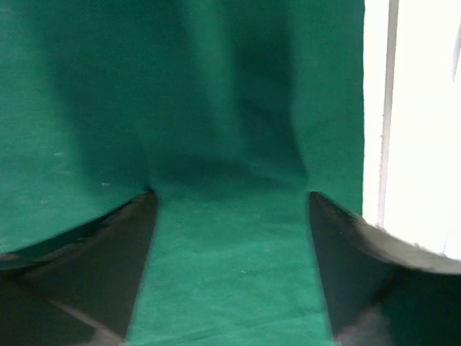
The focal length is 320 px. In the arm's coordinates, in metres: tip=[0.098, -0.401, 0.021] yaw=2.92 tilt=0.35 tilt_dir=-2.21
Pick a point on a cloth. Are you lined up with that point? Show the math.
Cloth: at (200, 83)
Where the gripper would land: (232, 194)
Offset right in the picture ≈ -0.010 m
Offset up in the picture ≈ 0.055 m
Picture right, in the arm's axes = (cos(yaw), sin(yaw)) = (cos(2.92), sin(2.92)) = (-0.976, 0.220)
Picture up, in the arm's axes = (-sin(yaw), cos(yaw)) = (-0.220, -0.976)
Move = offset right * picture right + offset up * picture up = -0.010 * (-0.976, 0.220) + 0.055 * (-0.220, -0.976) = (-0.002, -0.056) m
New position = tip + move = (0.098, -0.401) + (-0.002, -0.056) = (0.096, -0.457) m
Length of the move = sqrt((-0.002)^2 + (-0.056)^2) = 0.056 m
Lined up (within 0.02 m)? 0.056 >= 0.02, so no
